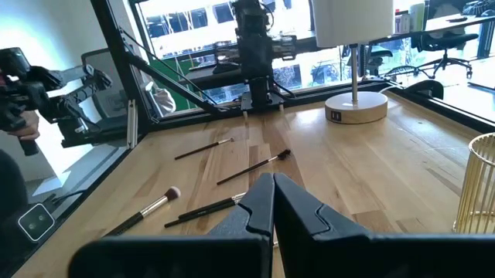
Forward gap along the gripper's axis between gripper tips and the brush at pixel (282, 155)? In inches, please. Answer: It's 13.5 in.
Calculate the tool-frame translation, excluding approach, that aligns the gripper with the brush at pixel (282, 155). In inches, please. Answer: Move 1.9 in to the right and 5.5 in down.
